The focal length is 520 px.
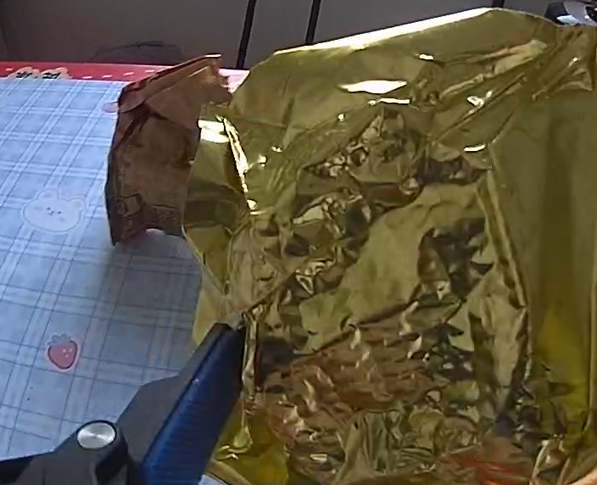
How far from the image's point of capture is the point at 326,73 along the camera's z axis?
0.107 meters

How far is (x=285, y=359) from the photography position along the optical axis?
102mm

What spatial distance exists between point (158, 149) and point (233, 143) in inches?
11.08

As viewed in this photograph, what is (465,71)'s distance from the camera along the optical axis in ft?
0.305

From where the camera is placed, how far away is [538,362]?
0.087 metres

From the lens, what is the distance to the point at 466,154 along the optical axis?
0.090 m

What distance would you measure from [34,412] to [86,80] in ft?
1.421

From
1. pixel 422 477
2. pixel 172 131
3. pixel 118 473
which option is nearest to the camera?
pixel 118 473

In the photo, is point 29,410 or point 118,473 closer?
point 118,473

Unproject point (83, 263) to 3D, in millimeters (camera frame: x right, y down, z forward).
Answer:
(-179, 20, 407)

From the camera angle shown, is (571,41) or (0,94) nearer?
(571,41)

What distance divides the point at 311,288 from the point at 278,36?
1396 millimetres

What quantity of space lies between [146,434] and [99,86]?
60.0 centimetres

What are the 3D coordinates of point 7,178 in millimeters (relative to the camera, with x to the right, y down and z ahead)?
(-301, -56, 470)

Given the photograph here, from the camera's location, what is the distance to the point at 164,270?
407mm

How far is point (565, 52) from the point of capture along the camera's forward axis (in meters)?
0.085

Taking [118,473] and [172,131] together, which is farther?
[172,131]

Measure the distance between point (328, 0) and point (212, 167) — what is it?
135.9 cm

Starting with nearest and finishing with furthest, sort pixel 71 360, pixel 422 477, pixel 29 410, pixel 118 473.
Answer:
pixel 118 473 < pixel 422 477 < pixel 29 410 < pixel 71 360

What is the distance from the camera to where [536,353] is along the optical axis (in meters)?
0.087

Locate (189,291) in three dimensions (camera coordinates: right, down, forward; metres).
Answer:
(-0.084, 0.038, 0.395)

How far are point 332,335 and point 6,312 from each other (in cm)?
36.1

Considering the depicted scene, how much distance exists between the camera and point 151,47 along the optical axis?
1340 millimetres
